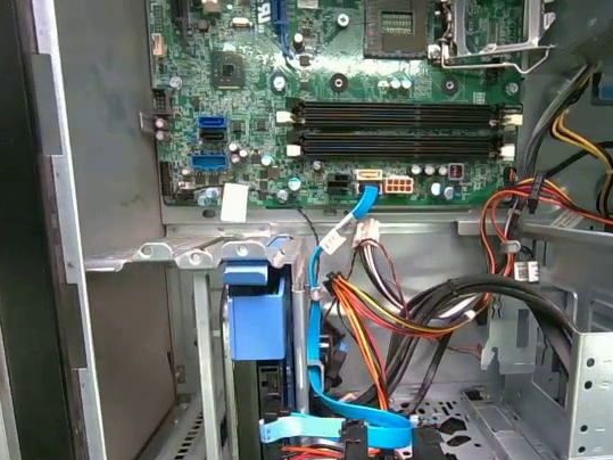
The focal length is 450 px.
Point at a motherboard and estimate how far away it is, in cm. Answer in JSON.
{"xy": [305, 101], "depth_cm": 29.5}
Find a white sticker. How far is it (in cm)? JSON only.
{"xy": [234, 205], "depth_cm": 25.7}
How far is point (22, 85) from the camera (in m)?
0.143
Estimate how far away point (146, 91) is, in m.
0.286
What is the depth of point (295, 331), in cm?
19.3
